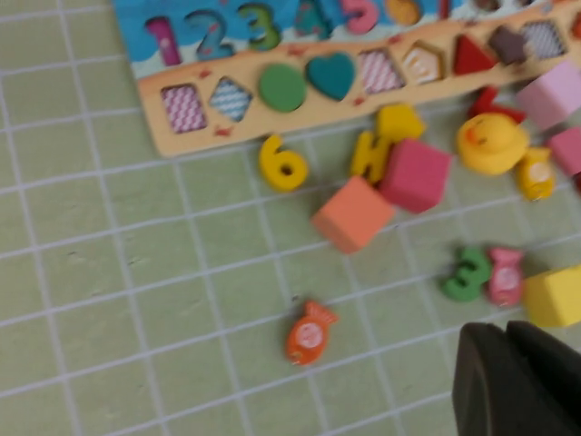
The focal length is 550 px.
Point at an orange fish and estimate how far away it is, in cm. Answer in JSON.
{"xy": [310, 333], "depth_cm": 35.7}
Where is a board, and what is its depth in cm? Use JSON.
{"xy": [202, 54], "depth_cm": 40.4}
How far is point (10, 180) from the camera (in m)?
0.35
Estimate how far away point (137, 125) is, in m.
0.38
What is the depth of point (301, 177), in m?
0.39
